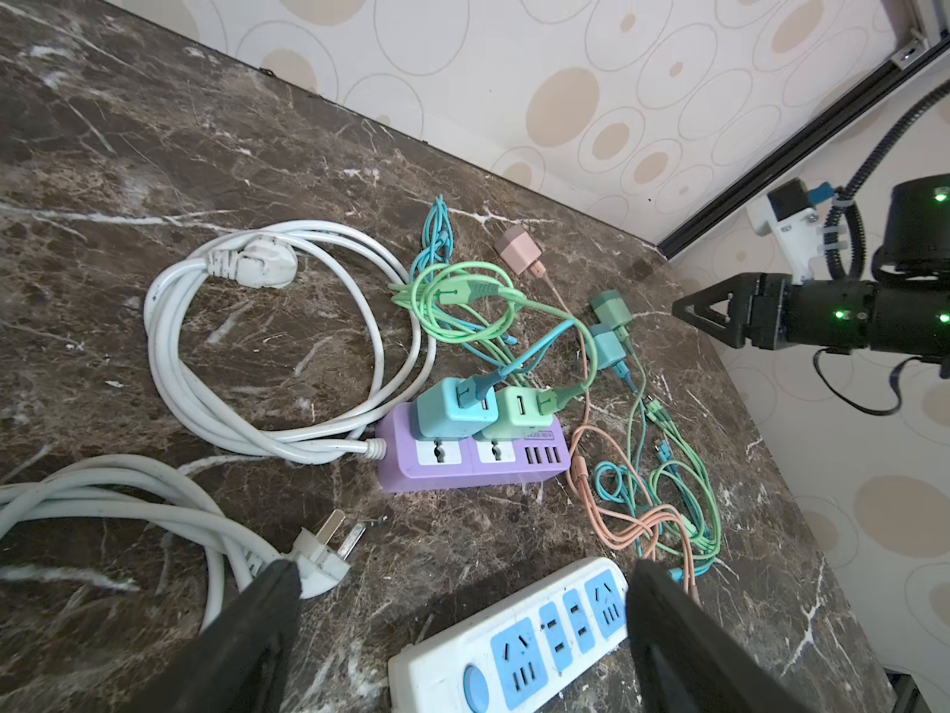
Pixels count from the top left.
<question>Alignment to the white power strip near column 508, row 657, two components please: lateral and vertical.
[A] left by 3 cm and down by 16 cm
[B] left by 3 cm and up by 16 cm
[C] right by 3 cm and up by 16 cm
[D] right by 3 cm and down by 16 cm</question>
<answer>D</answer>
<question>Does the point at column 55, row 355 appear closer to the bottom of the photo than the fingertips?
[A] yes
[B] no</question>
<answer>B</answer>
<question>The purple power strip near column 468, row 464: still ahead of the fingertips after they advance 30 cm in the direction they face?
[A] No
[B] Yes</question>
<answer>A</answer>
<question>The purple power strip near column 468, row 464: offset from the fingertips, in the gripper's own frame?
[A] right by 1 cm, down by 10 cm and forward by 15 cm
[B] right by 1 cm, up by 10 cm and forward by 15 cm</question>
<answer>A</answer>
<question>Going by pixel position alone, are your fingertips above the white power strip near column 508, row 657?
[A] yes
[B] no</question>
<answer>A</answer>
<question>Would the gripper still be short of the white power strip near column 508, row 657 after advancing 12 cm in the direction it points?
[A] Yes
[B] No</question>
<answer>B</answer>
